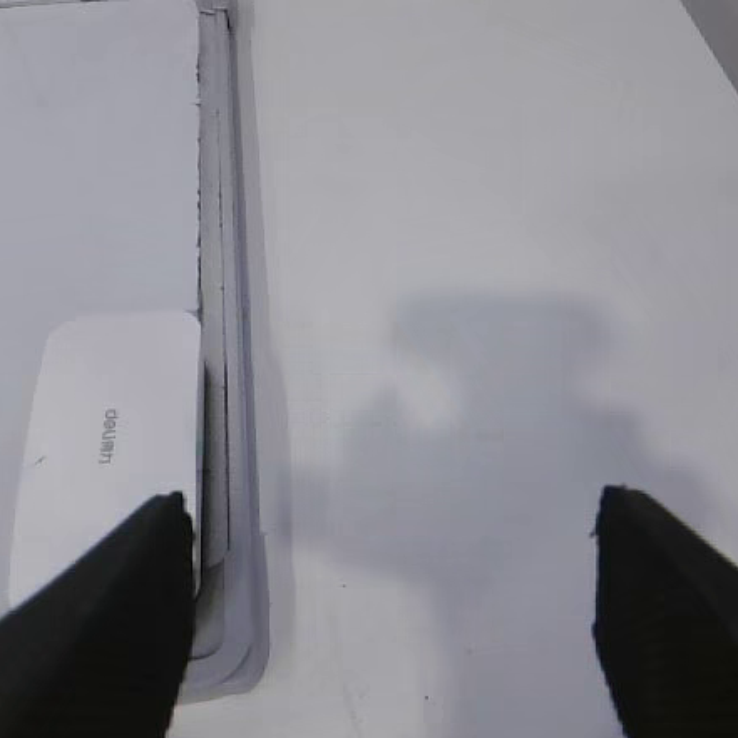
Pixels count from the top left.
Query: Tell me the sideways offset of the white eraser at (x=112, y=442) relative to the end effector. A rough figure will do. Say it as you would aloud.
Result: left by ten centimetres
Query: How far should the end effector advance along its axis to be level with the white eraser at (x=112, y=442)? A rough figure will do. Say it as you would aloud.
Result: seventeen centimetres
